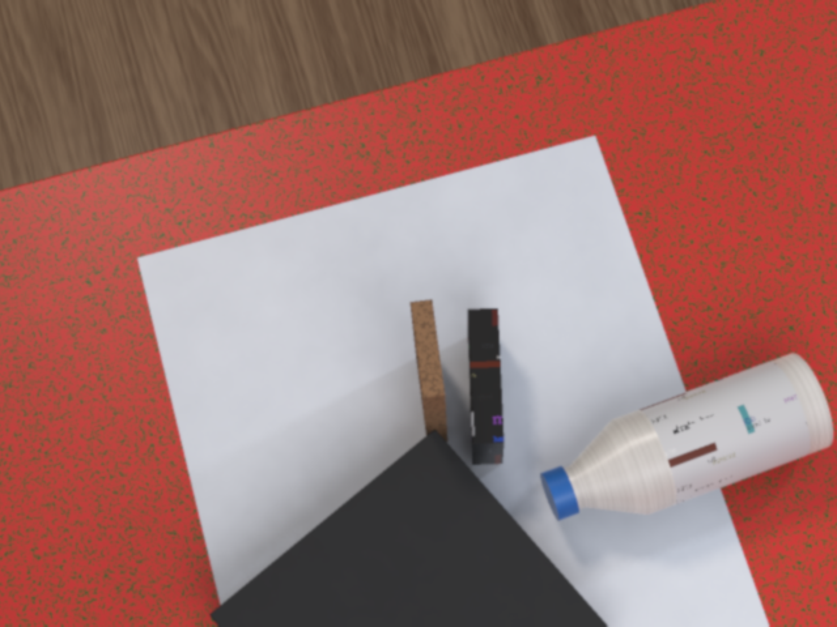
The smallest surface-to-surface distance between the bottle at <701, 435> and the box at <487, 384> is 25 millimeters.
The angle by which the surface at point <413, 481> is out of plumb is 90°.
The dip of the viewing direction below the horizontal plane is 70°.
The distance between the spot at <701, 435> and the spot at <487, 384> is 129 millimeters.
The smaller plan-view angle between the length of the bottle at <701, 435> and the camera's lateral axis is 20°.
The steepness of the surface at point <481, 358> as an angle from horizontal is 0°.
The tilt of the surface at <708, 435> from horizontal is 9°.
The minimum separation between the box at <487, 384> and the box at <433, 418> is 15 millimeters.
